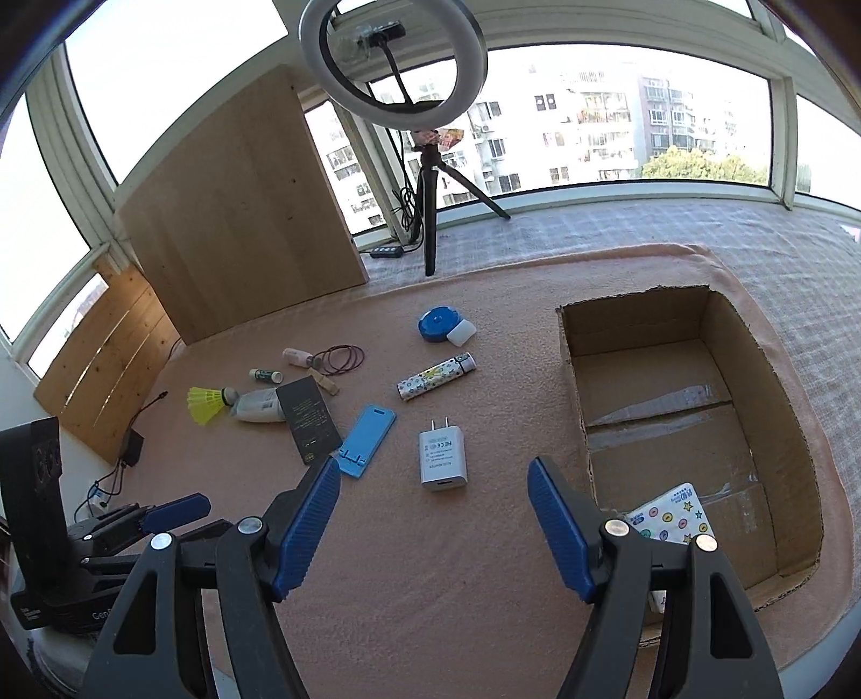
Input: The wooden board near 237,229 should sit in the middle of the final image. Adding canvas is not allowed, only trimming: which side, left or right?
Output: right
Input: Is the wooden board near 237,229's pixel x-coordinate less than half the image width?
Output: yes
